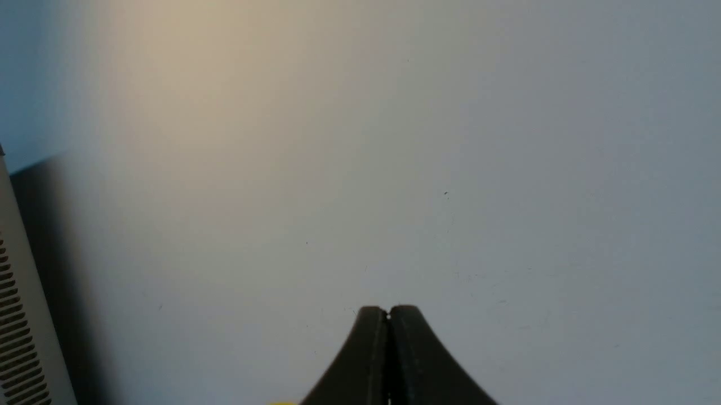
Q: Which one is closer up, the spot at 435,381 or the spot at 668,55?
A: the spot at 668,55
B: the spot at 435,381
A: B
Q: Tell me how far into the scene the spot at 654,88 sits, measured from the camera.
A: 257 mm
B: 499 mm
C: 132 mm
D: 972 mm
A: A
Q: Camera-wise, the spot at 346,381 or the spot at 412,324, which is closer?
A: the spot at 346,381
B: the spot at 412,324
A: A
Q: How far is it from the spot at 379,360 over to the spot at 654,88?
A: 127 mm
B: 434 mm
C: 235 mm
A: C
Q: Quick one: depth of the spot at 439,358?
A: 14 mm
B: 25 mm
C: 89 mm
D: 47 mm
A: C
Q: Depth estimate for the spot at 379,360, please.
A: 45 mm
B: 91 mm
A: B
